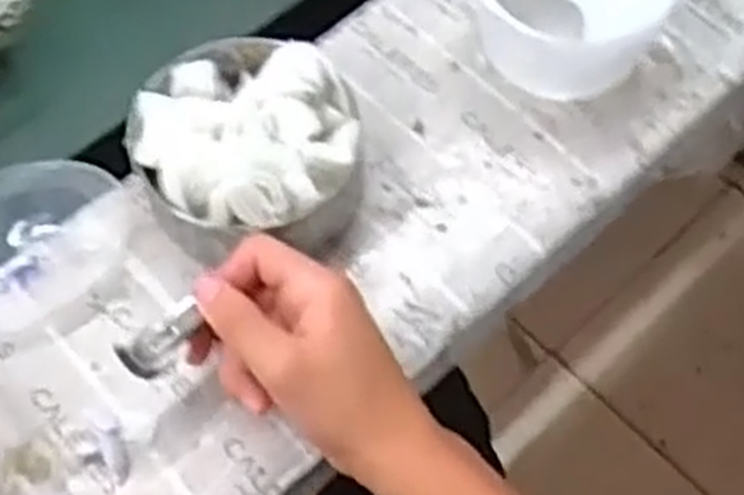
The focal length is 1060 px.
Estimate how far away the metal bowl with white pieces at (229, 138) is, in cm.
56.7
